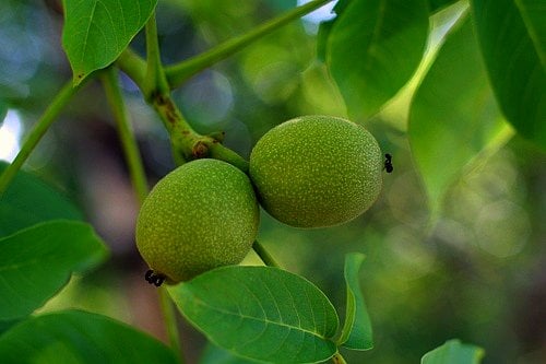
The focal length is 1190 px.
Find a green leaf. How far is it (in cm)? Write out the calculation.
Pixel: (452, 114)
Endpoints: (435, 216), (467, 18)
Span in the image = √((467 - 435)² + (216 - 18)²) = 201 px
Real span ≈ 8.0 cm
Depth = focal length · real span / span in the image = 1190 · 8.0 / 201 = 47.4 cm
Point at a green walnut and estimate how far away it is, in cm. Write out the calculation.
Pixel: (317, 171)
Endpoints: (250, 174), (382, 166)
Span in the image = √((382 - 250)² + (174 - 166)²) = 132 px
Real span ≈ 4.3 cm
Depth = focal length · real span / span in the image = 1190 · 4.3 / 132 = 38.8 cm
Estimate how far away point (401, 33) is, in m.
0.442
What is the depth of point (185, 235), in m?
0.363
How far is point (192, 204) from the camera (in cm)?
36.6
